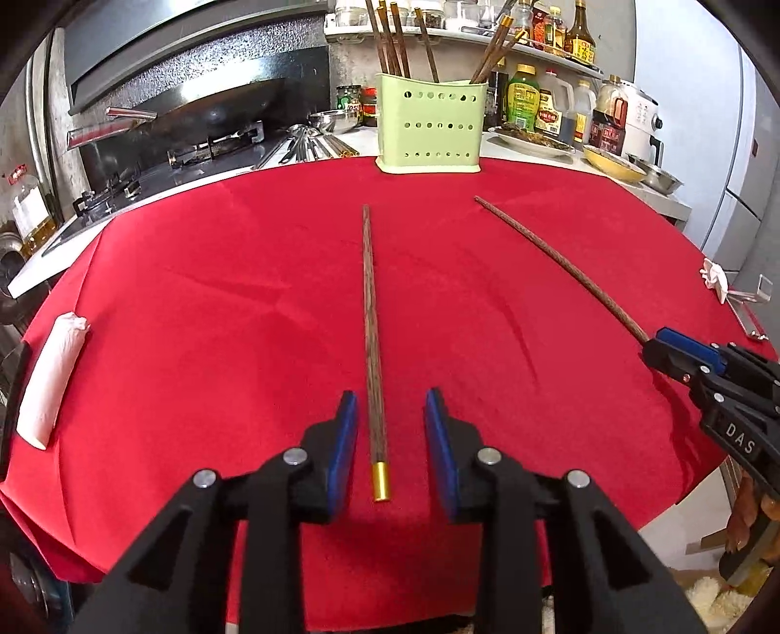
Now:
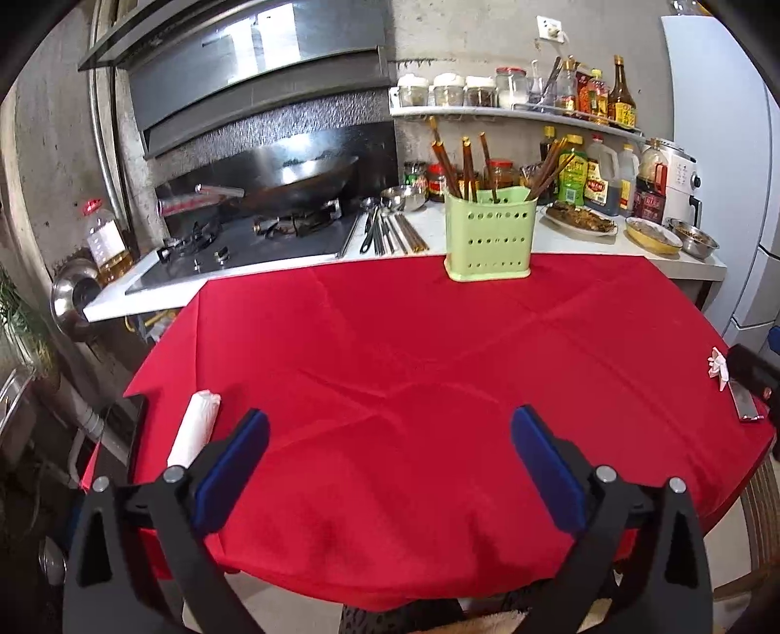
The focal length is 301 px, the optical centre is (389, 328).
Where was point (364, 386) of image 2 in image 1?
[260, 279]
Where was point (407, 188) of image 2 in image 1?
[339, 111]
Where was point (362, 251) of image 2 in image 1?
[282, 162]
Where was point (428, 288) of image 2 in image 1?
[355, 183]
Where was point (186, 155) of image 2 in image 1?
[110, 103]
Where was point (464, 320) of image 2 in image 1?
[401, 204]
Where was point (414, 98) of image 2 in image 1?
[352, 20]
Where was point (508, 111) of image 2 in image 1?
[455, 33]
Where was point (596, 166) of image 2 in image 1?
[549, 97]
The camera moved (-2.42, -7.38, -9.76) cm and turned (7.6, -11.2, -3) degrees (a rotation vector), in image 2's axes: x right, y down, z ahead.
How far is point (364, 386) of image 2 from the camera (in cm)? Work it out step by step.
Match in image 1: (260, 279)
Lens distortion: too large to triangulate
Depth by eye ≈ 31.8 cm
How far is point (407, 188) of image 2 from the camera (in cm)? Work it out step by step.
Match in image 1: (339, 111)
Lens distortion: too large to triangulate
Depth by eye ≈ 78.6 cm
